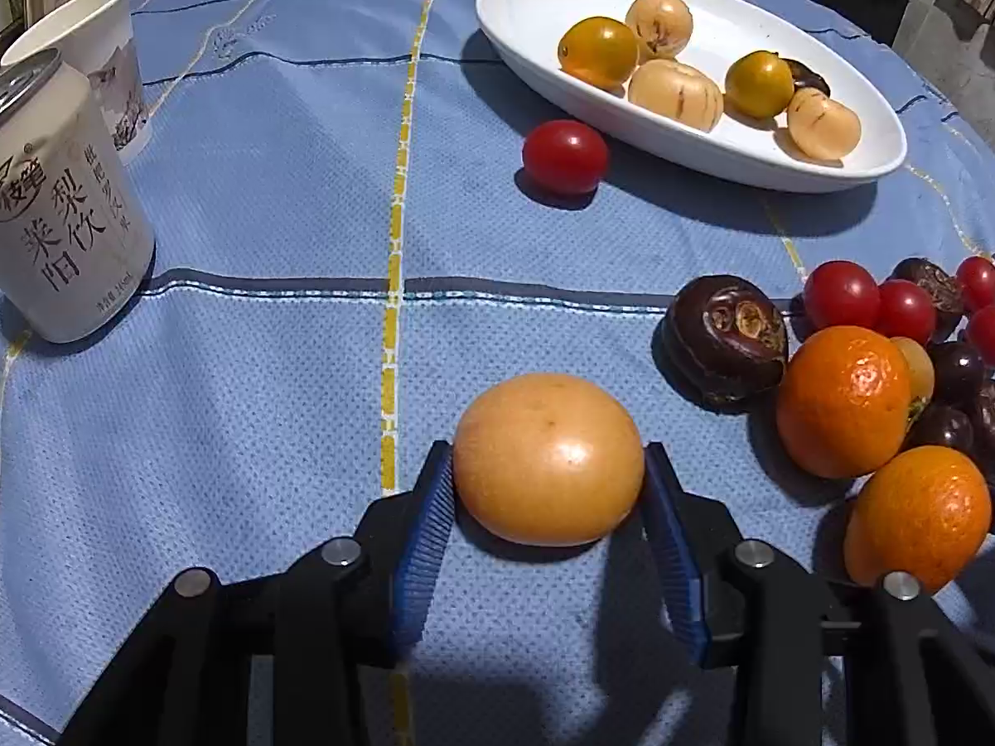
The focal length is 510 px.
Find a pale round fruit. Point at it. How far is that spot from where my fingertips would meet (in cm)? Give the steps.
Where the fingertips would meet: at (544, 465), depth ~ 13.1 cm
Pale round fruit: at (546, 450), depth ~ 10.3 cm
Forward = object depth - fingertip depth = 10.3 - 13.1 = -2.8 cm
Right of the fingertips ~ 0.0 cm
Down from the fingertips ~ -1.1 cm
Total distance = sqrt(forward**2 + right**2 + down**2) = sqrt((-2.8)**2 + 0.0**2 + (-1.1)**2) = 3.0 cm
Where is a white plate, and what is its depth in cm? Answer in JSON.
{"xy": [528, 8], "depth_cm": 26.2}
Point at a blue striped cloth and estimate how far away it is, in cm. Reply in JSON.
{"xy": [233, 427], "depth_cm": 12.2}
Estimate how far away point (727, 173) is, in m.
0.19
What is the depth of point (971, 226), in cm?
22.9
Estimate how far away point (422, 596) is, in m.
0.08
